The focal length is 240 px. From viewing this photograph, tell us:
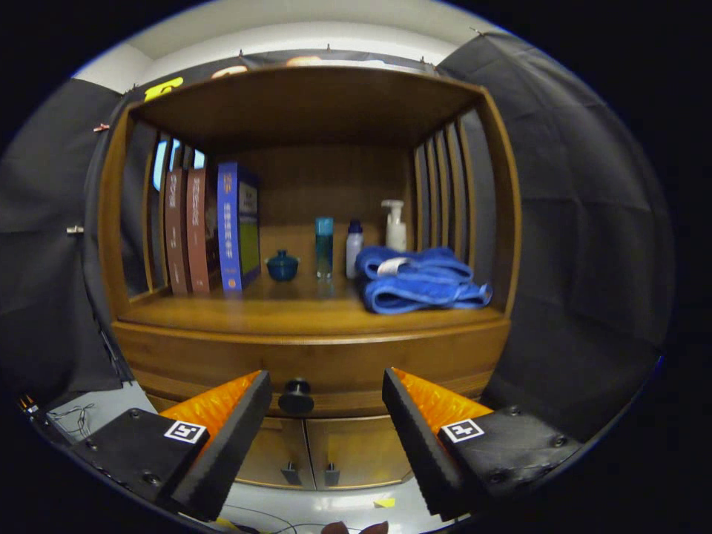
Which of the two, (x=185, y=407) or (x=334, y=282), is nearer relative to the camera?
(x=185, y=407)

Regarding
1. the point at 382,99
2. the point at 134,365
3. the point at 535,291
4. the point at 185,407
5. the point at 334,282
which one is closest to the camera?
the point at 185,407

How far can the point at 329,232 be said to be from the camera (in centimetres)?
49.1

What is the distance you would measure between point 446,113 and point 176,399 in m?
0.684

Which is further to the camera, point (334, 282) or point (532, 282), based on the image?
point (532, 282)

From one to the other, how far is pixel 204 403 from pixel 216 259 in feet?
1.348

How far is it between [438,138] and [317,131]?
26.3 centimetres

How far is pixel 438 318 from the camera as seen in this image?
11.06 inches

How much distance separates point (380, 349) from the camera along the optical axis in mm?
240

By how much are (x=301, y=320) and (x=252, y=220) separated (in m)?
0.341

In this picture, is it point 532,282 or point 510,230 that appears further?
point 532,282

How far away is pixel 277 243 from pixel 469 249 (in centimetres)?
44.1

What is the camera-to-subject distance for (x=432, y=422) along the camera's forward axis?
0.082 metres

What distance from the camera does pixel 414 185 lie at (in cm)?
61.0

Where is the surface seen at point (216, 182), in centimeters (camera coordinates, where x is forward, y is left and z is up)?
(40.0, 27.0, 20.0)

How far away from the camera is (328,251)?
51.3cm

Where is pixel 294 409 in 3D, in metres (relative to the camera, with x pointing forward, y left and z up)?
(0.215, 0.063, -0.177)

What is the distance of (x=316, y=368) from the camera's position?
23.5cm

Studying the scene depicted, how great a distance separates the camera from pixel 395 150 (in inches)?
23.21

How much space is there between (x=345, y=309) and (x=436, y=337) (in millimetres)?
130

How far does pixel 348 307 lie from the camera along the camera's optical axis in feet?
1.097

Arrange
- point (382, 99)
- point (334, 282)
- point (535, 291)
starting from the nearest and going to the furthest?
point (382, 99)
point (334, 282)
point (535, 291)

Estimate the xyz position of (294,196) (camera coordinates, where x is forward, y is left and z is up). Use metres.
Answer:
(0.570, 0.150, 0.203)
